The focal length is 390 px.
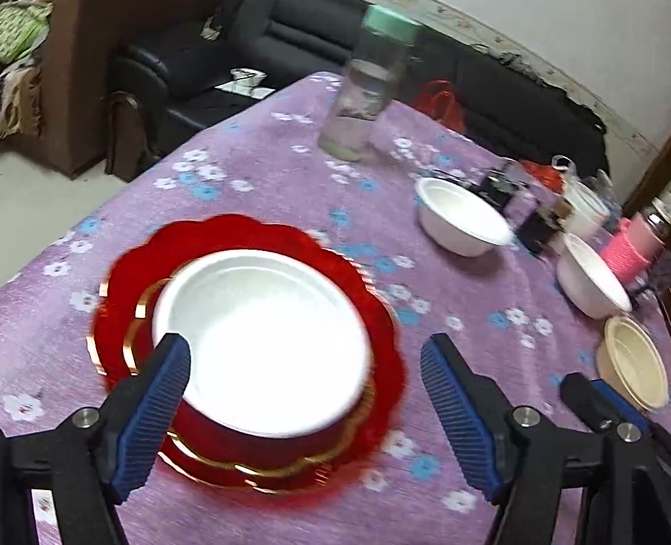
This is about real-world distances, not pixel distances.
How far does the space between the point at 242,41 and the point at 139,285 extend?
1497mm

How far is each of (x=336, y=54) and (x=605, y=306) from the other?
1382 mm

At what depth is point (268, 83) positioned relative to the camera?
55.53 inches

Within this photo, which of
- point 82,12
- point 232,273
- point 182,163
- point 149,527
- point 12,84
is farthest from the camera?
point 12,84

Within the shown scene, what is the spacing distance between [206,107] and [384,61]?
94.0 cm

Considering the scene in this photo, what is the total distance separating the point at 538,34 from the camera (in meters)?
1.326

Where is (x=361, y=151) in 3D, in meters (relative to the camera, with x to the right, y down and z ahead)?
(0.037, -0.165, 0.507)

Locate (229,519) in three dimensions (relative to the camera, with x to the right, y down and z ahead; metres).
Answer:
(-0.058, 0.146, 0.184)

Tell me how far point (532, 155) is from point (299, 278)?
1.533 m

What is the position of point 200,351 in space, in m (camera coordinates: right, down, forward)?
(-0.085, 0.052, 0.232)

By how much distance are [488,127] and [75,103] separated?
5.237 feet

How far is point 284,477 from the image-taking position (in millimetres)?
193

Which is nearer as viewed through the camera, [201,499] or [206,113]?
[201,499]

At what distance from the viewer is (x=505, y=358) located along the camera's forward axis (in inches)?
14.37

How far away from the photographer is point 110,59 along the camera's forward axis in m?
1.024

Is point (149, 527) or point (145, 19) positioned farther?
point (145, 19)

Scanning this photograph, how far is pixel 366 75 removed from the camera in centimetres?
42.2

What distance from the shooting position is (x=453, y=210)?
1.595ft

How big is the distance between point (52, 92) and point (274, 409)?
1391 millimetres

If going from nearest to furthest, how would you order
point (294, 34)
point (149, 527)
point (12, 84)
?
point (149, 527)
point (12, 84)
point (294, 34)

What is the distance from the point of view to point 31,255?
97.4 cm

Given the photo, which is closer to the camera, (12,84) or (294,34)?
(12,84)

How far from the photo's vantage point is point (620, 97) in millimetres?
1370
